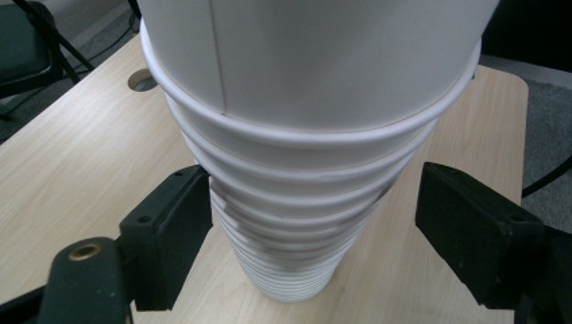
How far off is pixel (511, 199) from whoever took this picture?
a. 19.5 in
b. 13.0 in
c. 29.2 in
b. 13.0 in
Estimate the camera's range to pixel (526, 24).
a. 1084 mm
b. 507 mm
a. 1084 mm
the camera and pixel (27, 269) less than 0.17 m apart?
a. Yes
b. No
b. No
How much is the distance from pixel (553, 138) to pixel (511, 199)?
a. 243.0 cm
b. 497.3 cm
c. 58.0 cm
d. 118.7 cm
d. 118.7 cm
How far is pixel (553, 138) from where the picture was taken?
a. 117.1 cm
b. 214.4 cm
a. 117.1 cm
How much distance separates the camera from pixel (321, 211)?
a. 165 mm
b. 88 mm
b. 88 mm
